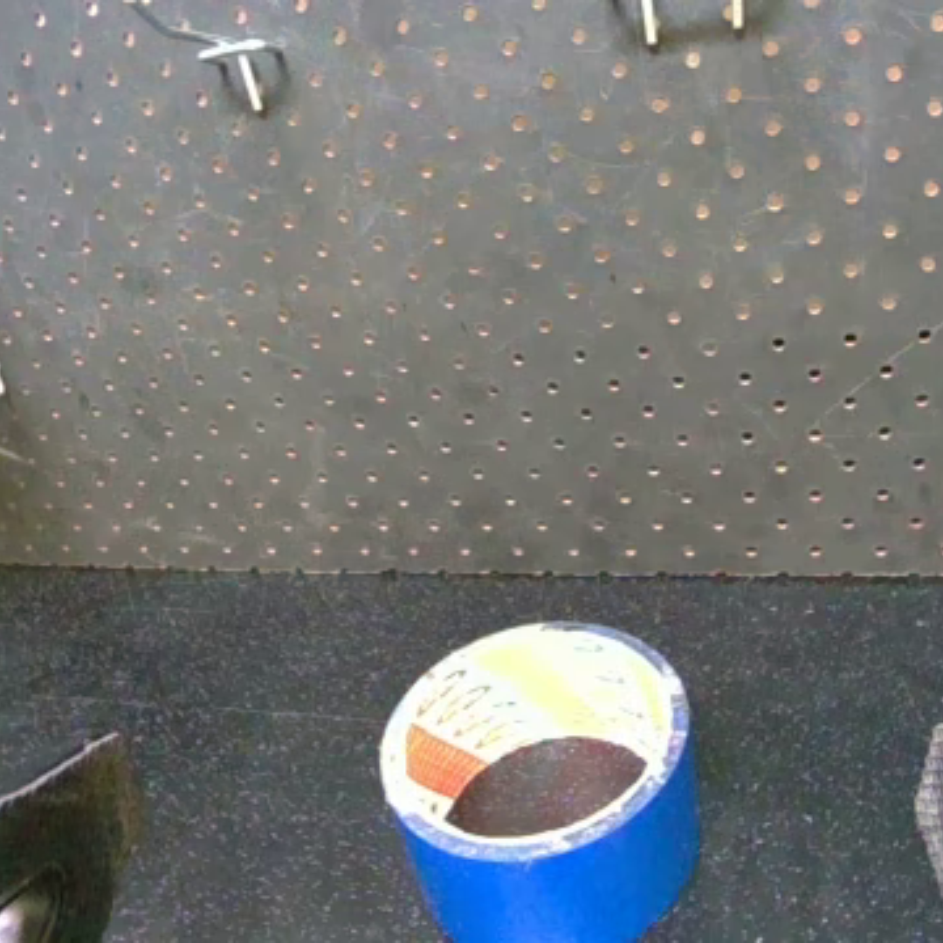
(1) What forward advance puts the fingertips level with the blue tape roll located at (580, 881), in cm?
Solution: roughly 7.2 centimetres
(2) Need the left-right offset of the blue tape roll wrt the fingertips. I need it in cm.
Solution: right 1.2 centimetres
